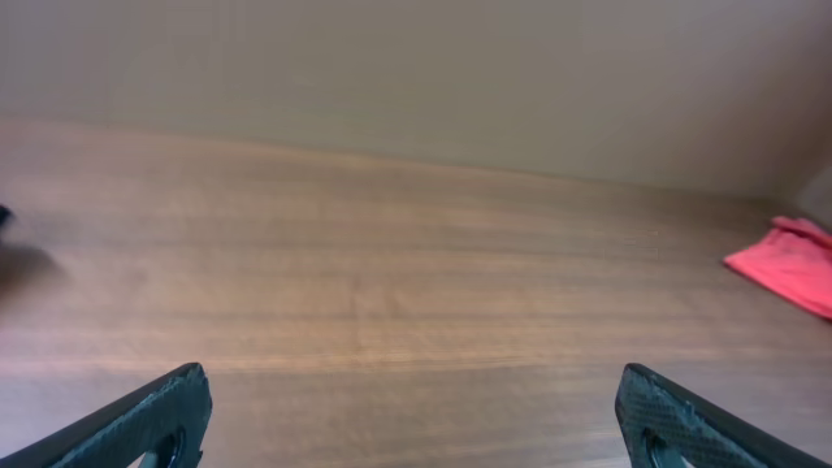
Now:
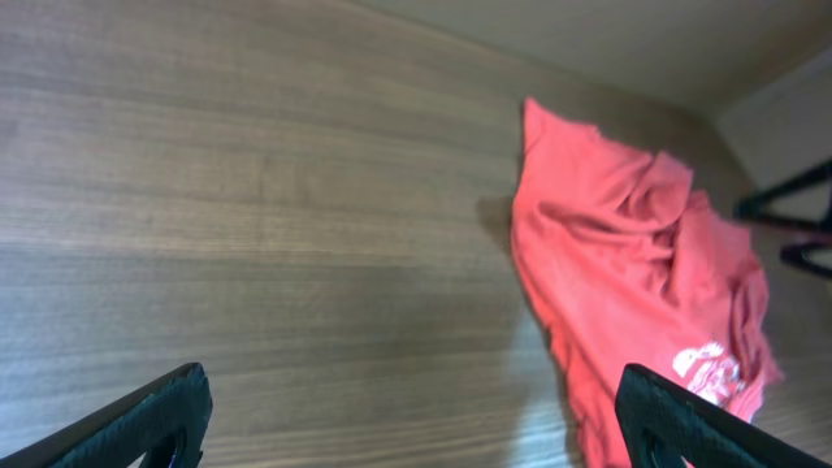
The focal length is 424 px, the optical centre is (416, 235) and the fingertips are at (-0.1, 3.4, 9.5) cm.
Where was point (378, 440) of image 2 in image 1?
out of view
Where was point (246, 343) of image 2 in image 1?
[352, 457]
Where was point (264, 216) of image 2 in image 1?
[358, 330]
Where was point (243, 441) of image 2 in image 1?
out of view
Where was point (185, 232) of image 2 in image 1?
[283, 349]
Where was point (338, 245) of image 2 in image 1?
[436, 350]
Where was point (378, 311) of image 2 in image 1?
[493, 415]
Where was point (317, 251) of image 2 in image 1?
[416, 358]
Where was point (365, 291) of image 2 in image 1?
[475, 395]
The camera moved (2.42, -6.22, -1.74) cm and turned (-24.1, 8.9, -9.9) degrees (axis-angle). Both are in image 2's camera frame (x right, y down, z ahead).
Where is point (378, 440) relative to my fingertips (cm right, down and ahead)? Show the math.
Same point in image 1: out of view, so can't triangulate
Estimated depth ≈ 28.4 cm
Right of the camera ≈ -2.5 cm
Down from the camera ≈ 13.9 cm
Offset = (right, down, depth) - fingertips = (-2.5, 13.9, 28.4) - (-0.1, 3.4, 9.5) = (-2.4, 10.5, 18.9) cm
Between the fingers? no
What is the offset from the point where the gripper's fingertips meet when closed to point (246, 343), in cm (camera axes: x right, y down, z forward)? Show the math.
Same point in image 1: (352, 457)
Lens distortion: small
Without the rotation = (352, 457) rotated by (24.1, -8.9, 9.9) degrees = (273, 248)
Shift in y = 248 - 343 = -95 px
Pixels from centre = 248 - 235 = 13 px
Depth = (focal length × move down - pixels from centre × move ahead) / shift = (424 × (-6.22) - 13 × (-1.74)) / (-95) = (-2637.28 - (-22.62)) / (-95) = -2614.66 / (-95) = 27.5 cm
Right of the camera ≈ -11.2 cm
Down from the camera ≈ 7.1 cm
Offset = (right, down, depth) - fingertips = (-11.2, 7.1, 27.5) - (-0.1, 3.4, 9.5) = (-11.1, 3.7, 18.0) cm
Between the fingers? no
